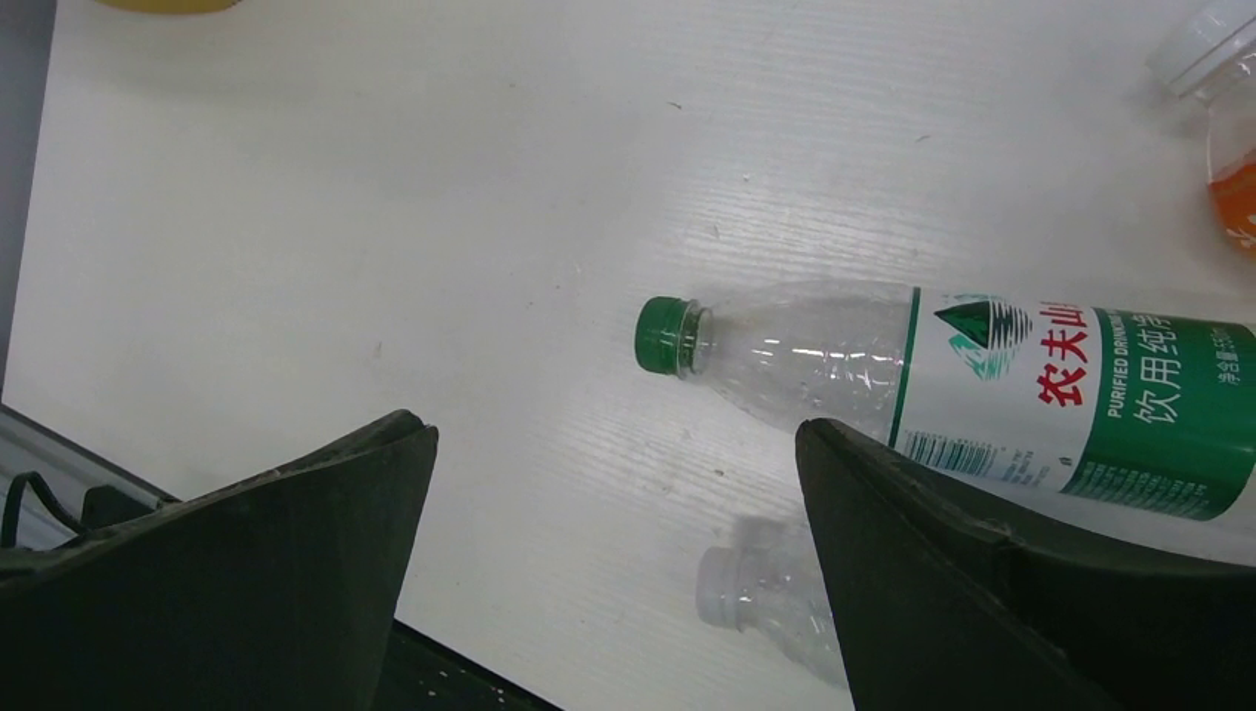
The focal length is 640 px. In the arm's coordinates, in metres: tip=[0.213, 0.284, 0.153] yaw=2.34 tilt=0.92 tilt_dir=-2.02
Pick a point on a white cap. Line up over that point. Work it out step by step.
White cap: at (1215, 36)
Going straight down, the gripper lands at: (737, 391)
Gap right in the picture ≈ 0.144 m
Gap up in the picture ≈ 0.111 m
Picture right, in the arm's axes = (cos(yaw), sin(yaw)) = (cos(2.34), sin(2.34)) = (-0.696, 0.718)
Picture up, in the arm's axes = (-sin(yaw), cos(yaw)) = (-0.718, -0.696)
Move = gap right × picture right + gap up × picture up = 0.144 × (-0.696, 0.718) + 0.111 × (-0.718, -0.696) = (-0.180, 0.026) m
Goal = tip + move = (0.213, 0.284) + (-0.180, 0.026) = (0.033, 0.310) m
Length of the move = √((-0.180)² + 0.026²) = 0.182 m
Lined up before the move (within 0.02 m)? 0.182 ≥ 0.02, so no
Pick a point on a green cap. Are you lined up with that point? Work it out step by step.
Green cap: at (665, 332)
Going straight down, the gripper lands at: (737, 391)
Gap right in the picture ≈ -0.025 m
Gap up in the picture ≈ 0.023 m
Picture right, in the arm's axes = (cos(yaw), sin(yaw)) = (cos(2.34), sin(2.34)) = (-0.696, 0.718)
Picture up, in the arm's axes = (-sin(yaw), cos(yaw)) = (-0.718, -0.696)
Move = gap right × picture right + gap up × picture up = -0.025 × (-0.696, 0.718) + 0.023 × (-0.718, -0.696) = (0.001, -0.034) m
Goal = tip + move = (0.213, 0.284) + (0.001, -0.034) = (0.214, 0.250) m
Length of the move = √(0.001² + (-0.034)²) = 0.034 m
Lined up (within 0.02 m)? 0.034 ≥ 0.02, so no
